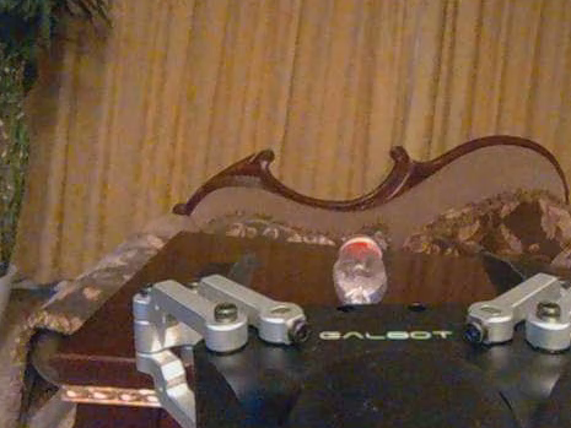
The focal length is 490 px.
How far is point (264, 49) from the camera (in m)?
2.486
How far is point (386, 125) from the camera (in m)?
2.573
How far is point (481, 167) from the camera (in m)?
2.080
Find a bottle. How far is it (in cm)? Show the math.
Location: (360, 267)
Opposite edges: (333, 276), (384, 266)
Apparent span = √((384 − 333)² + (276 − 266)²) = 52 px
Actual span ≈ 6.5 cm
Distance from the camera = focal length × actual span ÷ apparent span = 490 × 6.5 ÷ 52 = 61.2 cm
